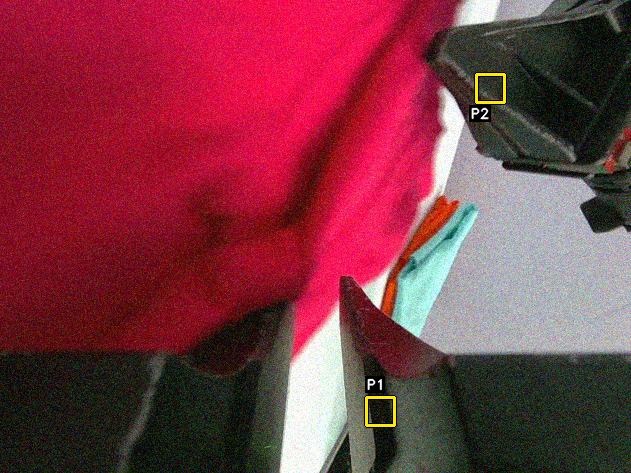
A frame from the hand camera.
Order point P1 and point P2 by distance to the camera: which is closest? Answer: point P1
